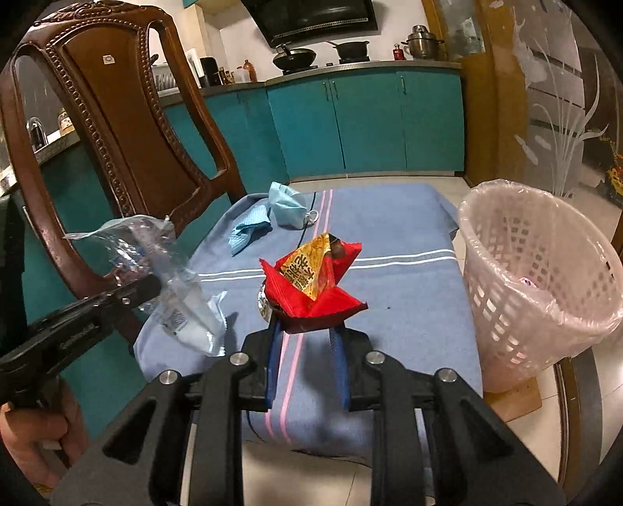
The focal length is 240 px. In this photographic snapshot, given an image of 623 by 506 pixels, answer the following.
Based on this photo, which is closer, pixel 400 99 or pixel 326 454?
pixel 326 454

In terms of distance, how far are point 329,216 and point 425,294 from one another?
21.6 centimetres

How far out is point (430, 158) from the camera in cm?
134.6

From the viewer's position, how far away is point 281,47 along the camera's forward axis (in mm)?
1093

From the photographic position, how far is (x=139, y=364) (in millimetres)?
232

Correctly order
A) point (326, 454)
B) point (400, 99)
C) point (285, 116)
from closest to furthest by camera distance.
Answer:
point (326, 454), point (400, 99), point (285, 116)

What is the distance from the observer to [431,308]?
21.1 centimetres

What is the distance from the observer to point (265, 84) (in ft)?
4.19

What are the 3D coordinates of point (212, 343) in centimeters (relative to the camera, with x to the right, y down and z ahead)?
(-8.8, 8.3, 19.6)

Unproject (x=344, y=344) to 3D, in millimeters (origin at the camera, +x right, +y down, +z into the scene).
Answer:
(14, 35, 86)

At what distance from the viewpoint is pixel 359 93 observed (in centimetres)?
120.6

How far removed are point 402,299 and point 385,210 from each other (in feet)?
0.61

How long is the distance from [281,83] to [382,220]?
1415mm

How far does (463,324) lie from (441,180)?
1507mm

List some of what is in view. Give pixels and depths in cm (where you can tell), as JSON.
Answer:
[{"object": "blue face mask", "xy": [288, 206], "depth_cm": 37.0}, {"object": "blue cloth", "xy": [389, 249], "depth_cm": 29.6}, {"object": "wooden chair", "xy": [129, 129], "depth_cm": 25.7}, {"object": "red wrapper", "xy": [312, 280]}, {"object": "basket", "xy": [545, 280]}, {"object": "folded blue wipe", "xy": [245, 232], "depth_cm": 38.7}]

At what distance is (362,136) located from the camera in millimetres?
1388

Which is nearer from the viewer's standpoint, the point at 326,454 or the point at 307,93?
the point at 326,454

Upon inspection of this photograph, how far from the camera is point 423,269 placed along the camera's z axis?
0.25 meters
